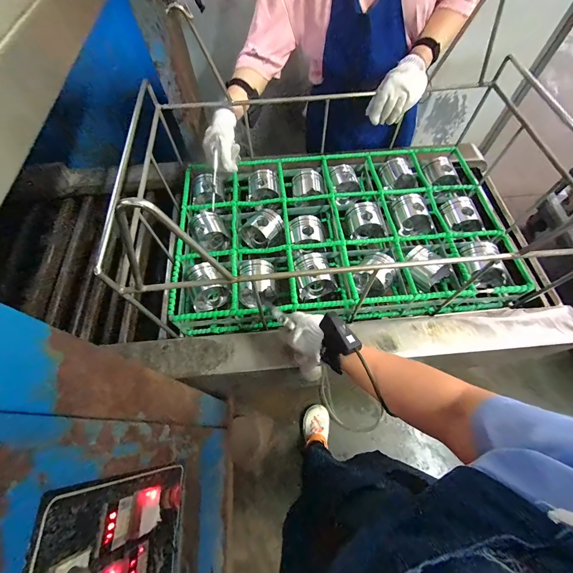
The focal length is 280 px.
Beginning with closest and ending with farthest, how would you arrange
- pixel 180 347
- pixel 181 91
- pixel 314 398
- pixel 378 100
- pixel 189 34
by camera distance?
1. pixel 180 347
2. pixel 378 100
3. pixel 181 91
4. pixel 189 34
5. pixel 314 398

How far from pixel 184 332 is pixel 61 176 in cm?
63.0

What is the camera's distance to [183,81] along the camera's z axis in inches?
29.96

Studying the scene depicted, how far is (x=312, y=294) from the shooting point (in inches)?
27.07

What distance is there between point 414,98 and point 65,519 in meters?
0.932

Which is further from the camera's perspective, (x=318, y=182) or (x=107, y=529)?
(x=318, y=182)

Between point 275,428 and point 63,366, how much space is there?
107.6 cm

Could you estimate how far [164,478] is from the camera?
464 mm

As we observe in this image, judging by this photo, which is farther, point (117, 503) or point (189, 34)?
point (189, 34)

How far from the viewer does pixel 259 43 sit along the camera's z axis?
69.7cm

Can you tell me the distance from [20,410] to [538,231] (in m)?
2.262

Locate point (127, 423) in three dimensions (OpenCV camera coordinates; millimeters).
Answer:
(-211, 181, 367)

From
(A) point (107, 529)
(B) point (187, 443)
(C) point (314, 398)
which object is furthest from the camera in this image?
(C) point (314, 398)

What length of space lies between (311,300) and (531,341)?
1.640ft

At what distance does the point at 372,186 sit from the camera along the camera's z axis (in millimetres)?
815

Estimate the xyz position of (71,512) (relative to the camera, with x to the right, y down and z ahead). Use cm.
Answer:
(-21.8, 22.9, 28.1)

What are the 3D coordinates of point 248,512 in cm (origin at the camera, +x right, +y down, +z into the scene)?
(-14.6, 86.2, 105.5)

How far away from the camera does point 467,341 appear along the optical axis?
61.5 cm

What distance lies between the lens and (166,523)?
46.5 centimetres

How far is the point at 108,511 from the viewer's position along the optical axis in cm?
33.0

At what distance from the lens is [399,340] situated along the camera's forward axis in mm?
614

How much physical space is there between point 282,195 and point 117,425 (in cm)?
60.7

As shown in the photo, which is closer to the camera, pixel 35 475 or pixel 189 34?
pixel 35 475
